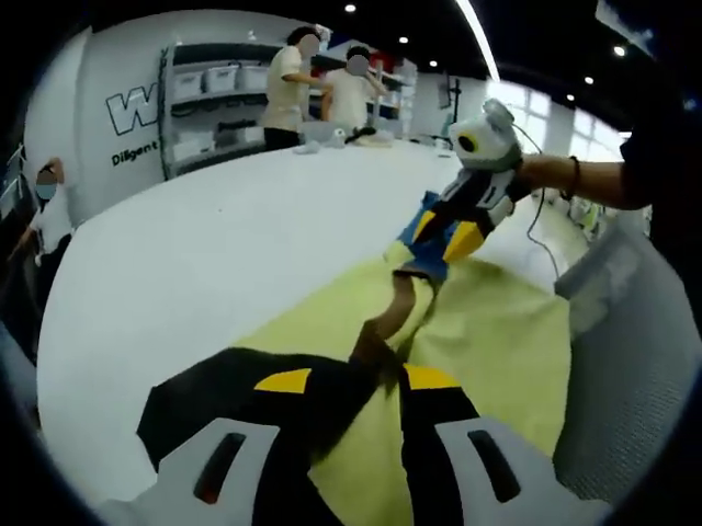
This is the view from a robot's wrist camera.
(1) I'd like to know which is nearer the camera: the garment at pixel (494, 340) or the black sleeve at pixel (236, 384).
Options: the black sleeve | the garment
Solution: the black sleeve
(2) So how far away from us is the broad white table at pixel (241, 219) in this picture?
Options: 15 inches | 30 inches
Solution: 15 inches
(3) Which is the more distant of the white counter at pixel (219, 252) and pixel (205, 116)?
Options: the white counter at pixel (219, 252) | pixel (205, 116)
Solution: pixel (205, 116)
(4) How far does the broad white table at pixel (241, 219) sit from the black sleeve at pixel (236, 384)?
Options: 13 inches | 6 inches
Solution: 13 inches
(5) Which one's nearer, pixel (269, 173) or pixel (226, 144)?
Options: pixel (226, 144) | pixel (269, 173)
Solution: pixel (269, 173)
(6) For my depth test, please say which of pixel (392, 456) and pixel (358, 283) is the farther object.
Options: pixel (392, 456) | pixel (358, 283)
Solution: pixel (358, 283)
